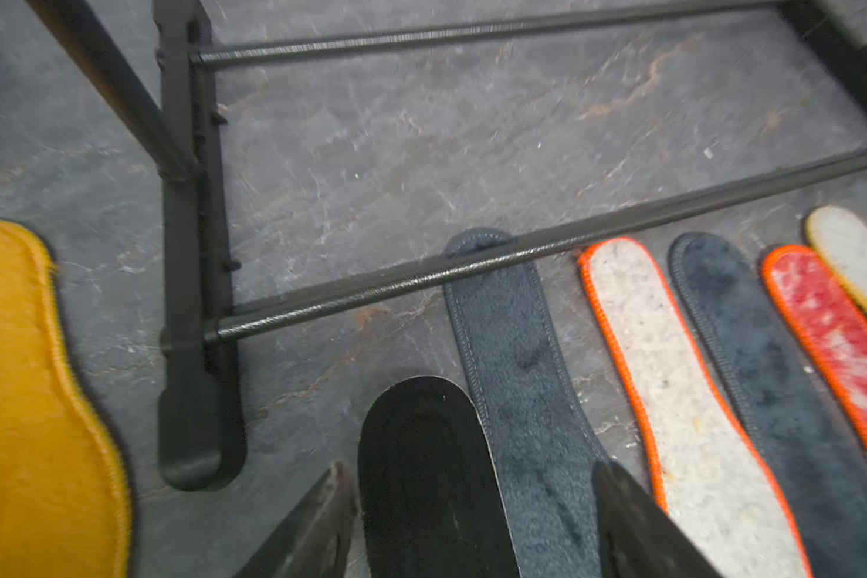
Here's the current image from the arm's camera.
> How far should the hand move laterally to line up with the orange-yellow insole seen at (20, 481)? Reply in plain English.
I need to move sideways to line up with the orange-yellow insole seen at (20, 481), and the move is 20.3 centimeters to the left.
